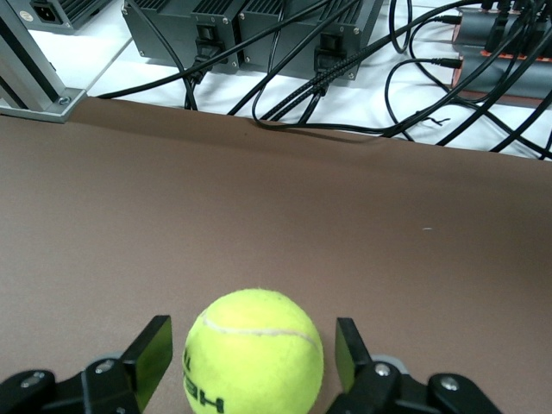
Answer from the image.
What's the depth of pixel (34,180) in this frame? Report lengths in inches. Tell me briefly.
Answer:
Approximately 10.9 inches.
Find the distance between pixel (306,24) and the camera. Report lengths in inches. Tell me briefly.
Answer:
Estimated at 11.7 inches.
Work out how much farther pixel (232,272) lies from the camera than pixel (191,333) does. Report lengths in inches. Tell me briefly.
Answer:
Something like 2.8 inches.
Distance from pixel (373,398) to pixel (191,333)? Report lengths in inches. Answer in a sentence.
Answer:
They're about 3.4 inches apart.
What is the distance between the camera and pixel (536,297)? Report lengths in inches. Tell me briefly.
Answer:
Estimated at 8.0 inches.
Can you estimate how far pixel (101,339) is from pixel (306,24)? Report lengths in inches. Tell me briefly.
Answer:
approx 11.6 inches
